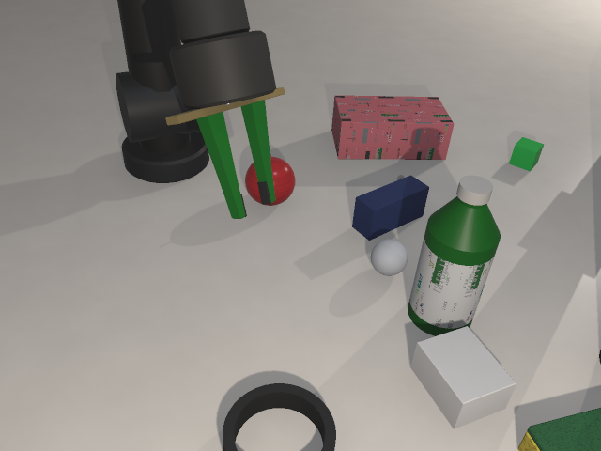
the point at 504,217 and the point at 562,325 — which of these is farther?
the point at 504,217

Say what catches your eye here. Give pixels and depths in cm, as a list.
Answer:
- bottle (454, 259): 51.8 cm
- block (390, 207): 69.0 cm

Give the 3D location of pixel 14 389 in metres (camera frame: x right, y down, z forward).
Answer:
(-0.262, 0.150, 0.509)

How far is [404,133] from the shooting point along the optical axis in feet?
2.750

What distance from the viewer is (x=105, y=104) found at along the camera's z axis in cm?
96.9

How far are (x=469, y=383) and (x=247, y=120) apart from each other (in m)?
0.298

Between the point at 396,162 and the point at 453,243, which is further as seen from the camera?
the point at 396,162

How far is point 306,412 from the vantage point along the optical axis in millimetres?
497

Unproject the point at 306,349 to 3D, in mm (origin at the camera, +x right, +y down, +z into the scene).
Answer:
(6, 125, 561)

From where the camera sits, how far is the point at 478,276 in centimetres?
53.2

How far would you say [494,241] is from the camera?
51.7cm

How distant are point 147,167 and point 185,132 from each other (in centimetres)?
7.1

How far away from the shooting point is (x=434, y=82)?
3.649ft

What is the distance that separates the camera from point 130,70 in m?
0.724

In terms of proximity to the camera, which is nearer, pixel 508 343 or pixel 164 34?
pixel 508 343

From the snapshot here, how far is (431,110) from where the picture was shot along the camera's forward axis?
0.865 meters

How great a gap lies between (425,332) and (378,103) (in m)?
0.420

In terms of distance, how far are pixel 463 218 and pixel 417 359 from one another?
0.141 meters
